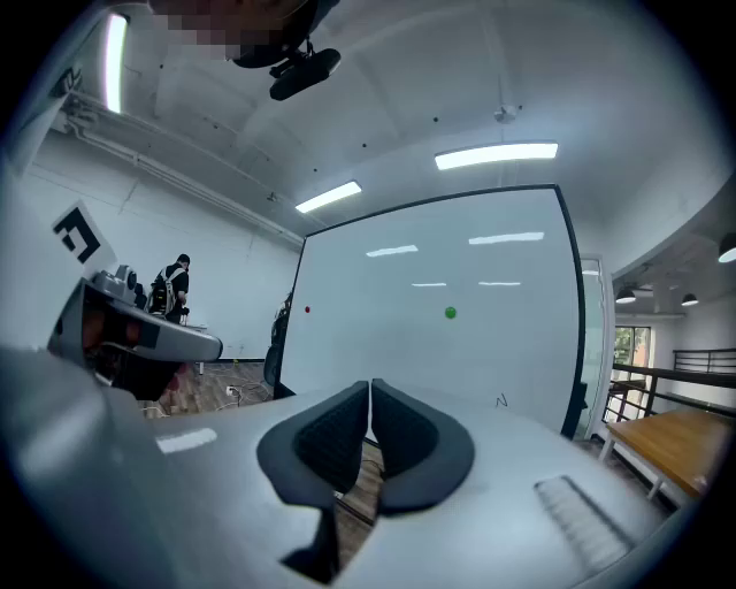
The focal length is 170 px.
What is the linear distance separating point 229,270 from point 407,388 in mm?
3331

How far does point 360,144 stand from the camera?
1.97 m

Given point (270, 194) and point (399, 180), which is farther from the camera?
point (399, 180)

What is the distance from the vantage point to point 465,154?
120.7 centimetres

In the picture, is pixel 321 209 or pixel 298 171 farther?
pixel 321 209

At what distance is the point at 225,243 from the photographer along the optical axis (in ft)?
7.97

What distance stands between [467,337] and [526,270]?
9.32 inches

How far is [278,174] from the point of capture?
2501 millimetres

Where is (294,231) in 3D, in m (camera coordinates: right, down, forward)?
(-1.546, -1.287, 3.378)

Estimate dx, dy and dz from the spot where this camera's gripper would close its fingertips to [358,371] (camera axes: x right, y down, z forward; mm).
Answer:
(-30, 219, 469)

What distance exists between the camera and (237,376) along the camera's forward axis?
7.006ft

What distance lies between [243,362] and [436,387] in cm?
359.0

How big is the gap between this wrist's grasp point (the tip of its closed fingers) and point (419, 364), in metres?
0.42

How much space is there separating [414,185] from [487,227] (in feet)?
8.43

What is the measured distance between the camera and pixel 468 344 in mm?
410

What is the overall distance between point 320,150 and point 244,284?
8.493 feet

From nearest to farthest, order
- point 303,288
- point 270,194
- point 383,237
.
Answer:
point 383,237
point 303,288
point 270,194

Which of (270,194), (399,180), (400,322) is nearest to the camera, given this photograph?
(400,322)

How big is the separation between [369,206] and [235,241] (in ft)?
8.29

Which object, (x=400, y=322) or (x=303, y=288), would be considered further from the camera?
(x=303, y=288)

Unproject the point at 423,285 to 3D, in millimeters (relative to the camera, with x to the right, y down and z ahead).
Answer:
(168, -22, 515)

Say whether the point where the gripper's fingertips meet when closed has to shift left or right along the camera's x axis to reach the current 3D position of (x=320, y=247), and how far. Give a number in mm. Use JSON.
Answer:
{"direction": "left", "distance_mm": 240}

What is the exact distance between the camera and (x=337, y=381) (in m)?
0.61

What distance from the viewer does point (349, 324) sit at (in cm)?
64.3

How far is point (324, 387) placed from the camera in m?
0.64

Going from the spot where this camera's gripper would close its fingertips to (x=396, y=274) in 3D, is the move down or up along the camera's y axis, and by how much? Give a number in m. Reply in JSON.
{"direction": "up", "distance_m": 0.116}

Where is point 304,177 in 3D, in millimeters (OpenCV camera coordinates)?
(-1122, -2008, 2600)
